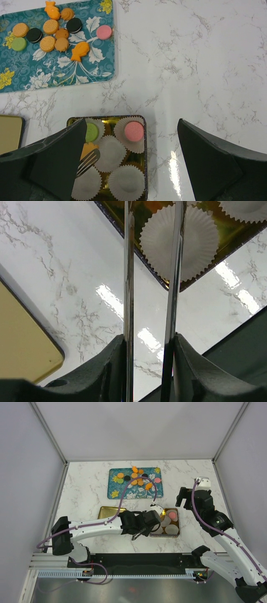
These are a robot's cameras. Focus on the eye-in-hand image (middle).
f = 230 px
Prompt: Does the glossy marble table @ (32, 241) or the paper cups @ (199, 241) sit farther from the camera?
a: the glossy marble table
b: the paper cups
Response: a

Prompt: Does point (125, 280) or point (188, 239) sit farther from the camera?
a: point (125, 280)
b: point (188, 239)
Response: a

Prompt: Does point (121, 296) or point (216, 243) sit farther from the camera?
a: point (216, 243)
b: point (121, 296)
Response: b

